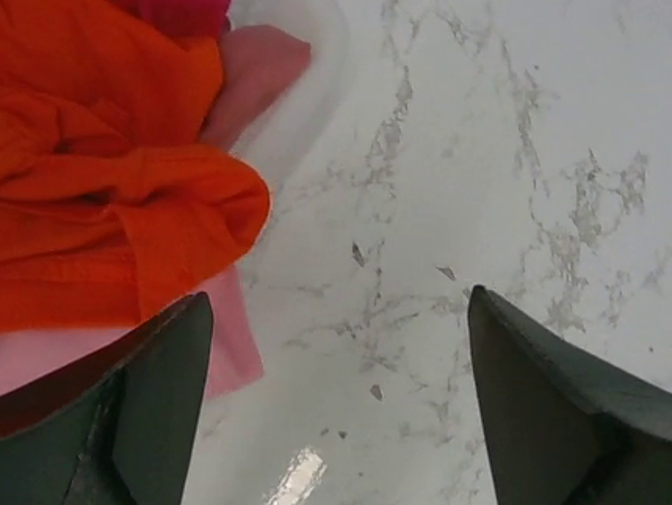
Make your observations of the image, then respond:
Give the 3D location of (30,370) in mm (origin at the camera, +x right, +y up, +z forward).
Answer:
(-113, -44, 230)

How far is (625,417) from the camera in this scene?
0.252 ft

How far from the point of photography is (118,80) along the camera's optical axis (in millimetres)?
262

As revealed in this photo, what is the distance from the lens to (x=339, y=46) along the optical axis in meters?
0.293

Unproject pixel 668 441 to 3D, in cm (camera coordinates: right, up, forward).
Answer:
(3.4, -1.9, 6.3)

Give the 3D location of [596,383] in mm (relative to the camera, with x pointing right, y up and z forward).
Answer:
(39, -19, 91)

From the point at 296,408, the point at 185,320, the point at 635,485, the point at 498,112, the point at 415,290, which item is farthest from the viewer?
the point at 498,112

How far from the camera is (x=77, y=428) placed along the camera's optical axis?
0.256 ft

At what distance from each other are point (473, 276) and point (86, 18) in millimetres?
282

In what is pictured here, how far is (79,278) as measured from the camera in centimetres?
23.4

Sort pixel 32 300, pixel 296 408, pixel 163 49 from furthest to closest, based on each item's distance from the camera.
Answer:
pixel 296 408
pixel 163 49
pixel 32 300

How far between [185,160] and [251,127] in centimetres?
6.4

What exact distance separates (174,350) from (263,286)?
0.848 ft

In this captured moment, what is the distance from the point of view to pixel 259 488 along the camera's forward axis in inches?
14.47

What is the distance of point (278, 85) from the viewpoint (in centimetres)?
28.9

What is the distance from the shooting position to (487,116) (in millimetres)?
430

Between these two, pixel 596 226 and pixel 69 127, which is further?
pixel 596 226

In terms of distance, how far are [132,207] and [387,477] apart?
0.246m

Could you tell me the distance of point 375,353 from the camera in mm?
393

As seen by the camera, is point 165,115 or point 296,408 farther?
point 296,408

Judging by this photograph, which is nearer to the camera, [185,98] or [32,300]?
[32,300]

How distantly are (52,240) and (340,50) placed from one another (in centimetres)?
15.6

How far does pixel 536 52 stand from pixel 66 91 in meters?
0.332
